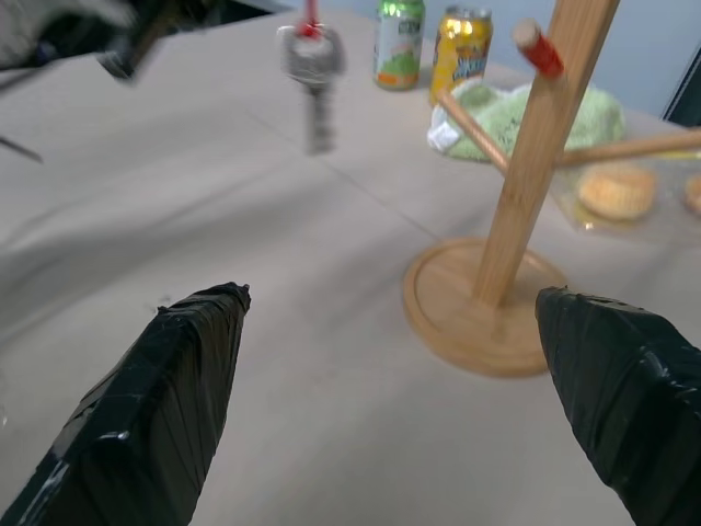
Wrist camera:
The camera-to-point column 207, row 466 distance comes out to eight centimetres.
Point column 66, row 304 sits thirty-one centimetres from the camera.
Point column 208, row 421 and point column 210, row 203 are thirty-five centimetres apart.
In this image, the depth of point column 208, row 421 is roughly eight centimetres.
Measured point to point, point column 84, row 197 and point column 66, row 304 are thirteen centimetres apart.
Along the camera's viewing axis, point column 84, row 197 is forty centimetres out.
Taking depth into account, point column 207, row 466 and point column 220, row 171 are thirty-nine centimetres apart.
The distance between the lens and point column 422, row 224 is thirty-eight centimetres.
